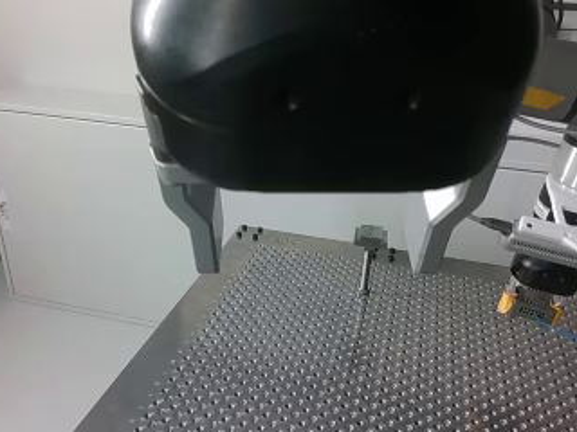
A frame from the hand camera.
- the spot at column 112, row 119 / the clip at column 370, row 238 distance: 3.3 feet
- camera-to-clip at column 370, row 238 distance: 2.4 feet
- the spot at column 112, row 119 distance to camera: 4.9 feet
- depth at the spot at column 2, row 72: 5.8 feet
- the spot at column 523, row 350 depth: 2.4 feet
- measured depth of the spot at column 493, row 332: 2.5 feet
